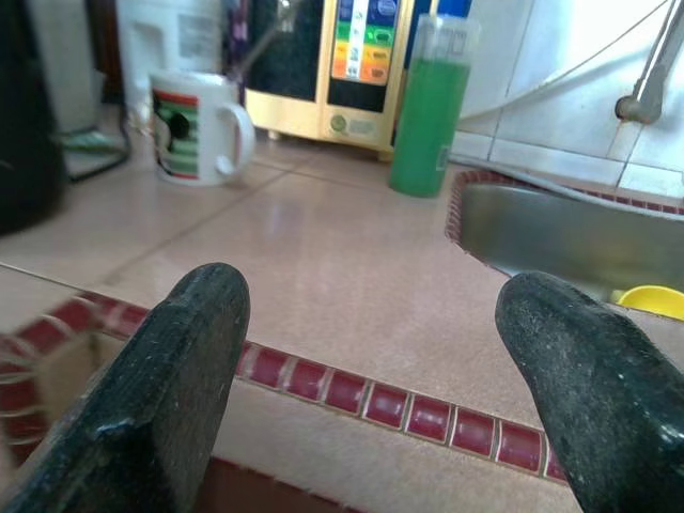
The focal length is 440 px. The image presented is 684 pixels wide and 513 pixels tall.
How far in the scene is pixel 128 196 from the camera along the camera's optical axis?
36.3 centimetres

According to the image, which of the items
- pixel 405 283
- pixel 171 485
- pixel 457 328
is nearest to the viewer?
pixel 171 485

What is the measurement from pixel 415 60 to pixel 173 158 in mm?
248

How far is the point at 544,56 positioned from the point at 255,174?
45.1cm

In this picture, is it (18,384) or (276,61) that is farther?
(276,61)

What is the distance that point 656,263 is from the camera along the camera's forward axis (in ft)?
1.93

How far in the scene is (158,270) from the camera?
10.55 inches

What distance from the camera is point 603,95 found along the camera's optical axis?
0.61 metres

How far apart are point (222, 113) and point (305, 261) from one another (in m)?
0.17

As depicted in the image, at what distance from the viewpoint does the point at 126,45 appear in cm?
54.9

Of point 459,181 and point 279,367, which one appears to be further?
point 459,181

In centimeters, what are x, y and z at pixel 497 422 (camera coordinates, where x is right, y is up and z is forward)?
(6.9, -7.6, 19.2)

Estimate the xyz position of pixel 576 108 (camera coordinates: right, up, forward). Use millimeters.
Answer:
(338, 212, 622)

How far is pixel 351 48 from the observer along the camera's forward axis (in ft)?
1.62

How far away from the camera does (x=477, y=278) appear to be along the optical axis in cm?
31.1

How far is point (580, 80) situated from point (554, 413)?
0.66 m

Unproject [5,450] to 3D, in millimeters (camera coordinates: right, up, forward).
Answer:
(-166, -97, 211)

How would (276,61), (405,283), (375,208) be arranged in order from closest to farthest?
(405,283) < (375,208) < (276,61)

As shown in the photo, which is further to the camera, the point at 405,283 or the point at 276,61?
the point at 276,61

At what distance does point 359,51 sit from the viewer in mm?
494

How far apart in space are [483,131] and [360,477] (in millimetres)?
584

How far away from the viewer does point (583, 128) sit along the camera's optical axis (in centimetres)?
63.1

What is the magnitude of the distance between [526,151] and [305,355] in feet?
1.89
